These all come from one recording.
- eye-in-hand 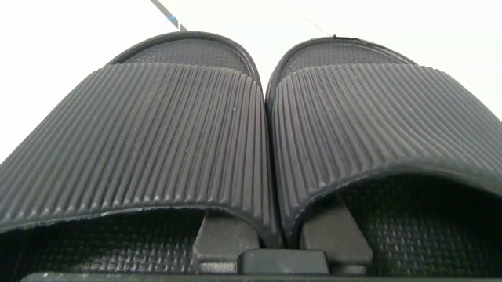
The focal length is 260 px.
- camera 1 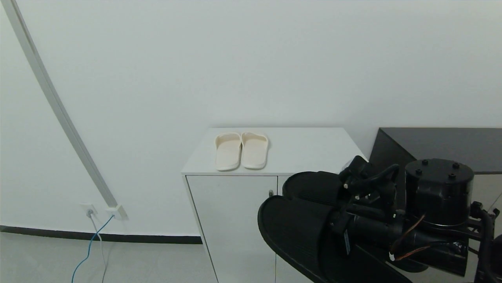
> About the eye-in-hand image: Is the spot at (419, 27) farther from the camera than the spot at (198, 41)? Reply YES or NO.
YES
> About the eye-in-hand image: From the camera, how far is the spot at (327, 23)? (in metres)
About 0.359 meters.
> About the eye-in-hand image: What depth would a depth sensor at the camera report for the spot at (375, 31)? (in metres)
That's 0.364 meters.
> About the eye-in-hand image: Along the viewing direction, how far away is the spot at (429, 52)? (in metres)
Roughly 0.361 meters.
